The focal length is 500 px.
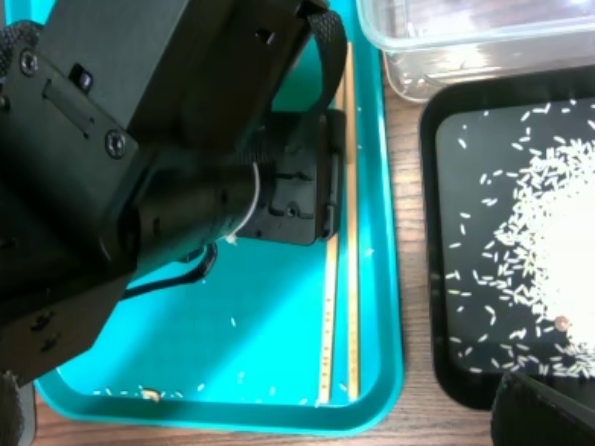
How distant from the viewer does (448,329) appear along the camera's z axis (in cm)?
32.7

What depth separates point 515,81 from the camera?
0.295 m

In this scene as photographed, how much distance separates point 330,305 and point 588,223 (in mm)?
163

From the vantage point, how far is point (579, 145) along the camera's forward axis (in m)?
0.306

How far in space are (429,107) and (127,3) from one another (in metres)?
0.233

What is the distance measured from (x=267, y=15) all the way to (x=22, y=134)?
0.247 feet

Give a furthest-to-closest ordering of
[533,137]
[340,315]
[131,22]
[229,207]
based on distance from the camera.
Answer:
[340,315]
[533,137]
[229,207]
[131,22]

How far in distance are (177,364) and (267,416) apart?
8.0cm

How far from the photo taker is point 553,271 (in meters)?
0.310

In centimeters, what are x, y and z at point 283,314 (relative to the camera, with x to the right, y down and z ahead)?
(-1.0, 6.5, 35.2)

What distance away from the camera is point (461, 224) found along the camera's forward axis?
0.323 metres

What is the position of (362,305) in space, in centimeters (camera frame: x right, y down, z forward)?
(4.3, 5.5, 33.8)

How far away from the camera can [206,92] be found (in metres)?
0.133

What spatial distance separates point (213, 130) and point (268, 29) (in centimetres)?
3.2

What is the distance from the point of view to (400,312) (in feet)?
1.060

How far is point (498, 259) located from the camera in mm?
318

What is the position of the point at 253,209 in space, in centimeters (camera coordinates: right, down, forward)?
(-2.1, -0.6, 22.4)

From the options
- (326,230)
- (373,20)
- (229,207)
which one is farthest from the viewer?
(326,230)

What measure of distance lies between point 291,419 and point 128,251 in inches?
9.71

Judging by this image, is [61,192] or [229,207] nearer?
[61,192]

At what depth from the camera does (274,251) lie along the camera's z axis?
353mm

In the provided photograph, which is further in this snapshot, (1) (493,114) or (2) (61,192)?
(1) (493,114)

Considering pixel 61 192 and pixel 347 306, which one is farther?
pixel 347 306
